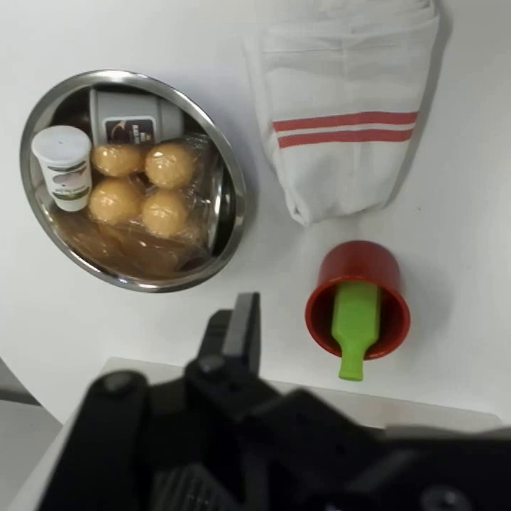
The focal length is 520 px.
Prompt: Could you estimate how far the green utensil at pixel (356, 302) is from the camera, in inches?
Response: 17.9 in.

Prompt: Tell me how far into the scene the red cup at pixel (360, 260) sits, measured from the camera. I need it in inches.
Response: 18.1 in.

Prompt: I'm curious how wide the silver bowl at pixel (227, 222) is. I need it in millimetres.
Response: 198 mm.

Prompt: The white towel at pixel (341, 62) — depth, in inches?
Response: 15.9 in.

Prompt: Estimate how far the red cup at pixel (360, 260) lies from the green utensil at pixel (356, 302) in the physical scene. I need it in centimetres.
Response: 3.8 cm.

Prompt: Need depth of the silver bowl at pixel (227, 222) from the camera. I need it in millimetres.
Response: 461 mm.

